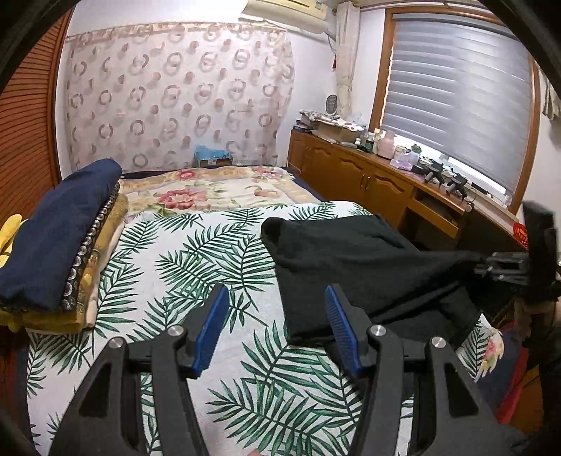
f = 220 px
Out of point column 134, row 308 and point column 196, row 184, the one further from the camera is point column 196, row 184.
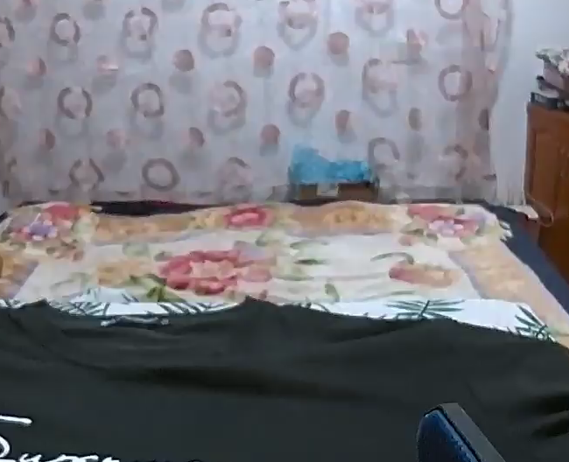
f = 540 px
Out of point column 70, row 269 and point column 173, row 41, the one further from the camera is point column 173, row 41.
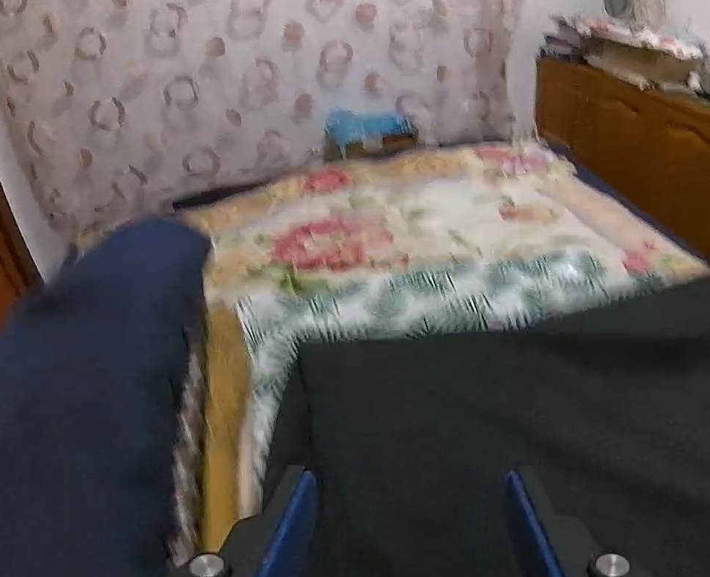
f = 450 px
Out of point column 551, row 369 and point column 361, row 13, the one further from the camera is point column 361, row 13.
